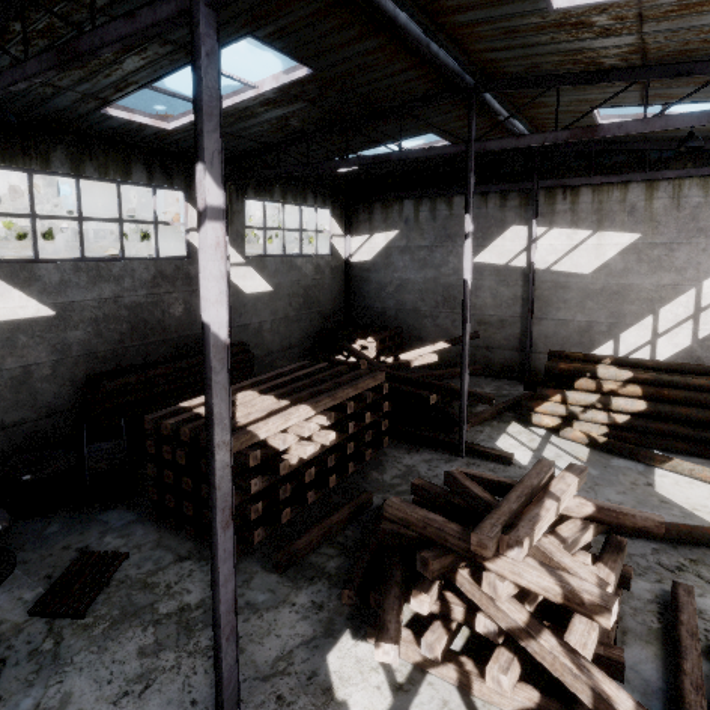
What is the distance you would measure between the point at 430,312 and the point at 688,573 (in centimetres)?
1335

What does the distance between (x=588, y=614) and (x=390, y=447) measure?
7.75 meters

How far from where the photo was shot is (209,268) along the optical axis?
443 centimetres

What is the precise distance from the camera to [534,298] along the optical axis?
1829cm

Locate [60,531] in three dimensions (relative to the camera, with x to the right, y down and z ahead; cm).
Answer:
(-537, 318, 871)

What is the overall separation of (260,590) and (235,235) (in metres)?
11.3

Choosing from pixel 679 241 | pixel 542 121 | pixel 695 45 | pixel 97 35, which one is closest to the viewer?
pixel 97 35

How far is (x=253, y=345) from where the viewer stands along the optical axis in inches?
670

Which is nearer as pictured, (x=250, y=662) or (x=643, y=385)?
(x=250, y=662)

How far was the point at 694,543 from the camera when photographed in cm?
889

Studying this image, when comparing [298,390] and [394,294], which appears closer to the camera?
[298,390]

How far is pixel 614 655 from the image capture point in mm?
5760

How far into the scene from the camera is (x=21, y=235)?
3360cm

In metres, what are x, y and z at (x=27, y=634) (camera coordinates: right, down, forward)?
(-4.37, 3.68, 6.47)

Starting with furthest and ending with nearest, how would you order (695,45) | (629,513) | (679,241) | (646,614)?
(679,241), (695,45), (646,614), (629,513)

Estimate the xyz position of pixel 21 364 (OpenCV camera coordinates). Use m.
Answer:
(-7.50, 0.20, 10.33)

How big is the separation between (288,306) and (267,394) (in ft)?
29.0

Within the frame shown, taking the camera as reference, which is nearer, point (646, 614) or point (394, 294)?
point (646, 614)

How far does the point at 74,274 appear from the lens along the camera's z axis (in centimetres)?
1105

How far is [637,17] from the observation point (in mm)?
7011

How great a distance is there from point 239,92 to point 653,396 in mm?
12515

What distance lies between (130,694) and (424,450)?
8274mm

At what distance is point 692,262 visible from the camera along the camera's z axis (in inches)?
622
